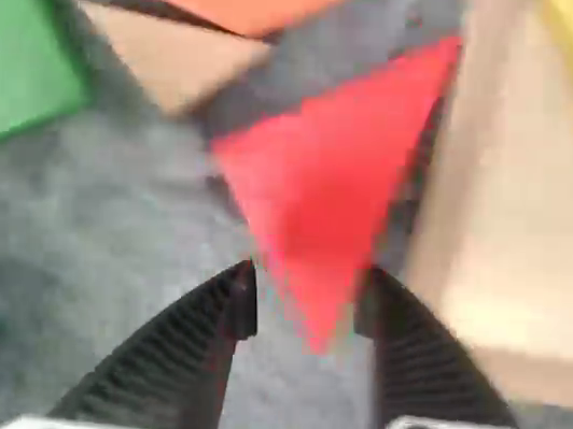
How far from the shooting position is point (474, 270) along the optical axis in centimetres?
14.2

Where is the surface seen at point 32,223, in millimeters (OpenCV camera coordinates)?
(-76, 3, 147)

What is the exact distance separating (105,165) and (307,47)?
6.6 centimetres

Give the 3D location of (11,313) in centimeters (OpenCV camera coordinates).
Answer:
(-8.7, 3.1, 15.7)

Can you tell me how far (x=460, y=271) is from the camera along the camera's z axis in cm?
14.2

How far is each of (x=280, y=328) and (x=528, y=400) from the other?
83 mm

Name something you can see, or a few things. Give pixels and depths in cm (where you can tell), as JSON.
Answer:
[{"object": "wooden tray", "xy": [501, 231], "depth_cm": 13.8}, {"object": "red triangle", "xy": [327, 189]}]

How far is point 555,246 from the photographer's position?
0.138m

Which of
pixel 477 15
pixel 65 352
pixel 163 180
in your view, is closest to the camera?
pixel 477 15

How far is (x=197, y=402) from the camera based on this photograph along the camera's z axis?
0.279ft

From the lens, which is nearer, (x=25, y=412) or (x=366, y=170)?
(x=366, y=170)

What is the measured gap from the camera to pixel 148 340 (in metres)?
0.096

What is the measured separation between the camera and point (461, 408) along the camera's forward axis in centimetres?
8.1

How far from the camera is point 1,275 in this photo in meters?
0.154

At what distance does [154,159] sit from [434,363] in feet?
0.300

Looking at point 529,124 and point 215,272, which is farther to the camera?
point 215,272

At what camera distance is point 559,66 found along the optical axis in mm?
119
